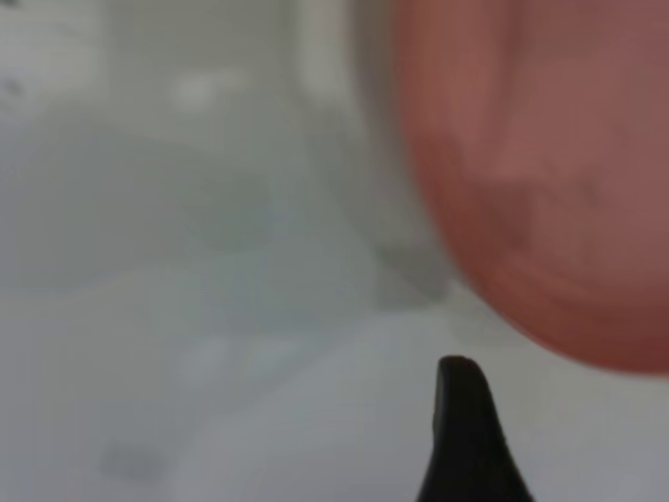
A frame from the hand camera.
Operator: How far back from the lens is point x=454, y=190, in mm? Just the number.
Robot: 195
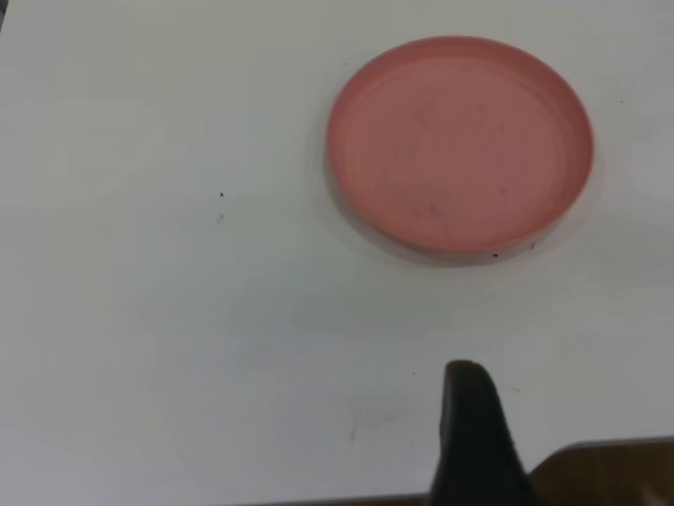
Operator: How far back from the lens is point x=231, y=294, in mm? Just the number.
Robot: 460
